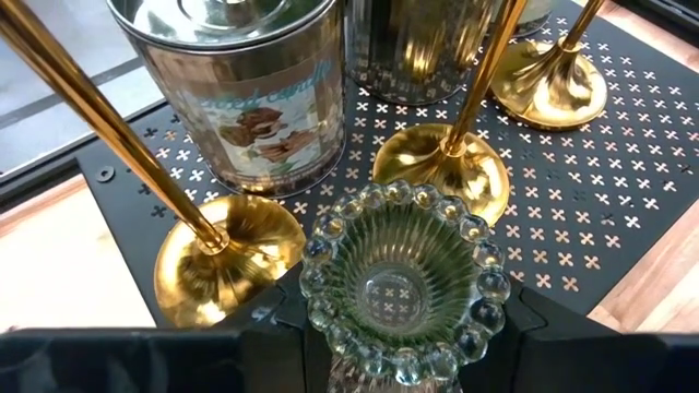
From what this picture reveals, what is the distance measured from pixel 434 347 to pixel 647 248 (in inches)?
6.21

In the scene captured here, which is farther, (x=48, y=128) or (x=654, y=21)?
(x=48, y=128)

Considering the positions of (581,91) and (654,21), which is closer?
(581,91)

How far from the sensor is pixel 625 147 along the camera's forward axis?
0.191 metres

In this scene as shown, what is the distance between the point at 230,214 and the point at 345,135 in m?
0.072

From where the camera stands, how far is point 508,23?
97mm

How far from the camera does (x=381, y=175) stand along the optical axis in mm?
180

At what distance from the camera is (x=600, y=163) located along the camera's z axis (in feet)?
0.614

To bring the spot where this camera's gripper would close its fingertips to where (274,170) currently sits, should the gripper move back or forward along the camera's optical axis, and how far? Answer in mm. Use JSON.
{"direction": "forward", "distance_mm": 45}

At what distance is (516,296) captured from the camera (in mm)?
68

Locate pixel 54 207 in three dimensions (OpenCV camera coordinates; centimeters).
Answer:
(-28.2, 0.8, 33.1)

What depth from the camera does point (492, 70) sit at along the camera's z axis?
0.368 feet

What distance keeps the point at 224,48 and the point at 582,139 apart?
0.190 metres

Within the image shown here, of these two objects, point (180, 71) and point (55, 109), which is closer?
point (180, 71)

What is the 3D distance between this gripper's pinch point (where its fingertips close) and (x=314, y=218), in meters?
0.071

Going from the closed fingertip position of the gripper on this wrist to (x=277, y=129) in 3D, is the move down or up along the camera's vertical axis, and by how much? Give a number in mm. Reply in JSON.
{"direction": "up", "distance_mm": 45}

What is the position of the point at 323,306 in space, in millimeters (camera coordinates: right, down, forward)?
(-6, 21, 70)

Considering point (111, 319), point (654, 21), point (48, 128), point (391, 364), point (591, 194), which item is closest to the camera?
point (391, 364)

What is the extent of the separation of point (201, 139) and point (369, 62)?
9.9 centimetres

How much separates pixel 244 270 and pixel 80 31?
226.0 cm

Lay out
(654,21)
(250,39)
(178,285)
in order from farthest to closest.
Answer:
(654,21) > (178,285) > (250,39)

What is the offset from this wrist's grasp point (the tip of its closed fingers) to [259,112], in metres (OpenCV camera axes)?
(-0.042, -0.049, 0.012)

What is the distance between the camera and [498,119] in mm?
202

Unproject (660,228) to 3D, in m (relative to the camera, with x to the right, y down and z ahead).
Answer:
(0.149, 0.014, 0.170)

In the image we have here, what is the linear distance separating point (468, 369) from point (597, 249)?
0.127 m

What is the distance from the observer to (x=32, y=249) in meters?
0.311

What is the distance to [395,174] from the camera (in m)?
0.177
